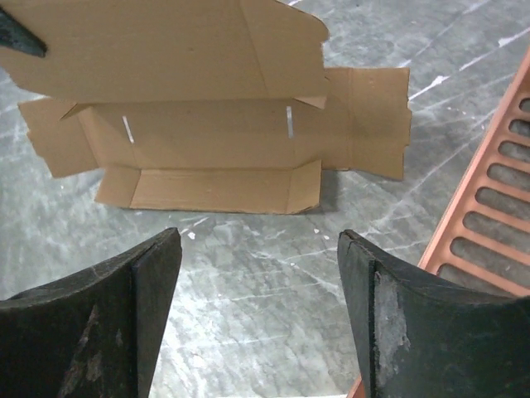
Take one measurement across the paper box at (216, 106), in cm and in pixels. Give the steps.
Real size ≈ 32.9 cm
Edge pixels: (20, 106), (407, 106)
Size in pixels = 407 − 20 = 387 px
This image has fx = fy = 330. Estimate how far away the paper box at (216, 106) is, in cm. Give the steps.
Distance from the camera = focal length × real size ÷ size in pixels = 330 × 32.9 ÷ 387 = 28.1 cm
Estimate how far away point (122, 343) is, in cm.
9.2
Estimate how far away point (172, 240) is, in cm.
14.2
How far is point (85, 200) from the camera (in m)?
0.381
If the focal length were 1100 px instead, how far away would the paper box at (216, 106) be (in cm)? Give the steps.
Distance from the camera = focal length × real size ÷ size in pixels = 1100 × 32.9 ÷ 387 = 93.5 cm
